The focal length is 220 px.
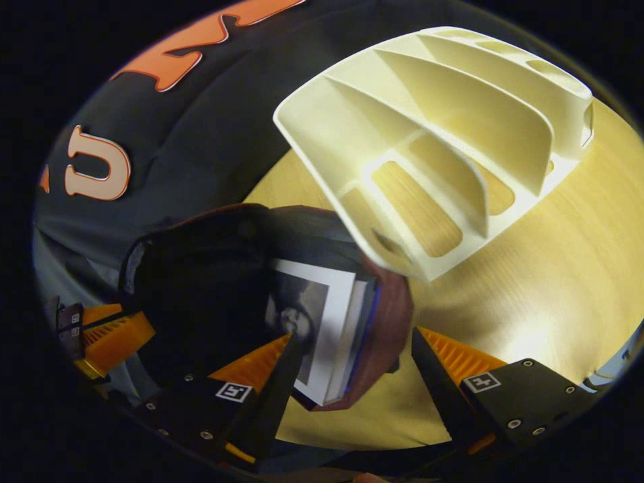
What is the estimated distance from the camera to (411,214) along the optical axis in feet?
0.828

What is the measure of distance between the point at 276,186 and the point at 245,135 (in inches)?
6.90

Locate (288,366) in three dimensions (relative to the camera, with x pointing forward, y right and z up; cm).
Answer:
(10.7, -2.3, -8.4)

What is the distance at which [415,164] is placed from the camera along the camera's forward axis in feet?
0.835

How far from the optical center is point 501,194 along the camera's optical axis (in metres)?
0.176

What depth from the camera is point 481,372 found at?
0.060m

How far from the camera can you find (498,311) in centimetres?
15.0

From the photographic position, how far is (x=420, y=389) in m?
0.177

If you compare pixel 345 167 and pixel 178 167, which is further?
pixel 178 167

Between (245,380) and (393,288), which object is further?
(393,288)

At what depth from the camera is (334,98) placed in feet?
0.680

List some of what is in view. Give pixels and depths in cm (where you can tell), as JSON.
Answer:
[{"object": "bag", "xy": [394, 315], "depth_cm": 19.3}, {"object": "book", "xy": [325, 329]}, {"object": "bookshelf", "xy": [439, 134]}]

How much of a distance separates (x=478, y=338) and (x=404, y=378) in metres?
0.106

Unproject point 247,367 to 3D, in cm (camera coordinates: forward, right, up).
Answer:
(9.2, -4.3, -7.6)

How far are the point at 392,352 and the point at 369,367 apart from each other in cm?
3.1

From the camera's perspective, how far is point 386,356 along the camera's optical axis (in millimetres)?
187

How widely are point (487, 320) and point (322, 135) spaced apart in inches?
12.25

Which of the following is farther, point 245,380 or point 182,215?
point 182,215
